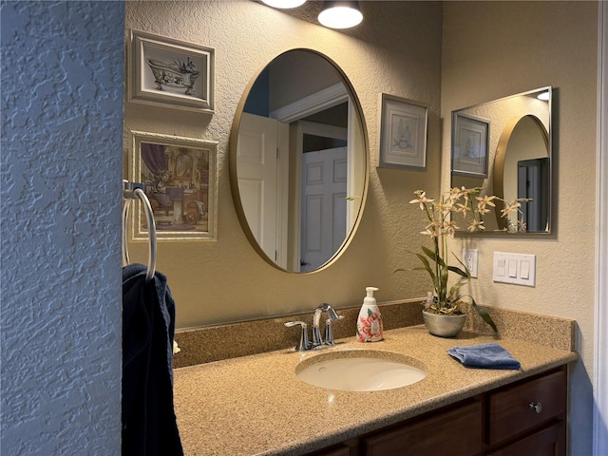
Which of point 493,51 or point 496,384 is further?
point 493,51

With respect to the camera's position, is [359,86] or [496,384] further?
[359,86]

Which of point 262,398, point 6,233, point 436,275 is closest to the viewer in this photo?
point 6,233

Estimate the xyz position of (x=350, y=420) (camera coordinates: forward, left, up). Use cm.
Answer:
(94, -10, -41)

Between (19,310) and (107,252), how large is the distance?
0.33 ft

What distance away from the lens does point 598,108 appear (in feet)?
4.60

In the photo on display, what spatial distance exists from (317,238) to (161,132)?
0.63m

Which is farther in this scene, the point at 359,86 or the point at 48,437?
the point at 359,86

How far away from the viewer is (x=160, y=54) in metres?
1.24

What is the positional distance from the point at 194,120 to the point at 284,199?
1.27 feet

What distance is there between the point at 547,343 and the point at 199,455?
125cm

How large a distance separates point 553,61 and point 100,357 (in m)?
1.67

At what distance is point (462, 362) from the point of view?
1.30 m

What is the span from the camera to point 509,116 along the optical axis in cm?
164

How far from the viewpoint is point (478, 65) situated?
1771 mm

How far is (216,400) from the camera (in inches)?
40.9

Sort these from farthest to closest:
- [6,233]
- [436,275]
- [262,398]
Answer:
[436,275] > [262,398] > [6,233]

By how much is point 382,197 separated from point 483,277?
20.1 inches

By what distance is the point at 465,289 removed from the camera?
1.81m

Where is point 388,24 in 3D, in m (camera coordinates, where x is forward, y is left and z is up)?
(1.74, -0.33, 0.80)

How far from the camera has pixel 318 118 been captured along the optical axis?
1574mm

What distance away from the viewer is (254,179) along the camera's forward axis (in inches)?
55.4

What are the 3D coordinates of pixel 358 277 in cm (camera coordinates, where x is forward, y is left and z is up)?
(167, -21, -19)
